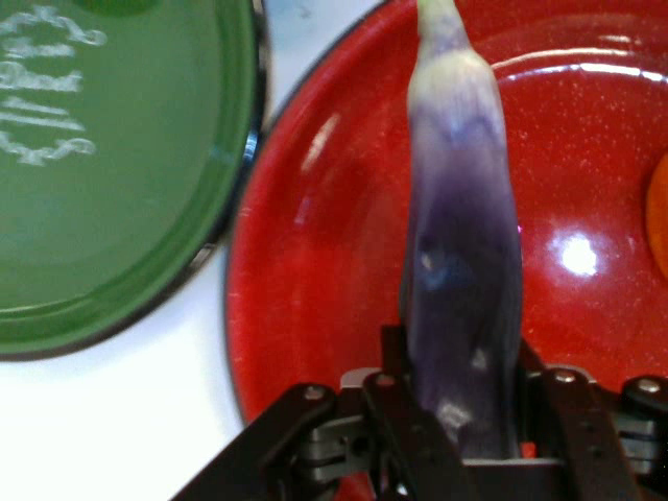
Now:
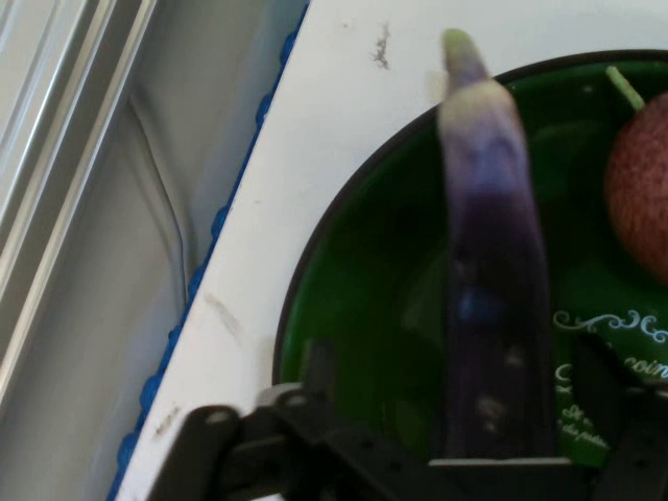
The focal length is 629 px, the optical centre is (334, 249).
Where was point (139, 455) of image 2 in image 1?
out of view
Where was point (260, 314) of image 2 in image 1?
out of view
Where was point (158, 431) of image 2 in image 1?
out of view
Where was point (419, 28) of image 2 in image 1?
out of view
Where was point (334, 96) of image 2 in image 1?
out of view
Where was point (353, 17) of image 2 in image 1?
out of view
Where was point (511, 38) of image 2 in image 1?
out of view
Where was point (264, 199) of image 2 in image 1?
out of view
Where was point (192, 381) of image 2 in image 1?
out of view
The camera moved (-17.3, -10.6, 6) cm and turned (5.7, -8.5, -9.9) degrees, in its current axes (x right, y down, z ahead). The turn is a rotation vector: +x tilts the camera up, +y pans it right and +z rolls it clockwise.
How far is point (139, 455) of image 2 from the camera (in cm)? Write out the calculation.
In image 1: out of view, so can't triangulate
Depth ≈ 29.3 cm
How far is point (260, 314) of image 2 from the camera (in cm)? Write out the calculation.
In image 1: out of view, so can't triangulate
Depth ≈ 28.0 cm
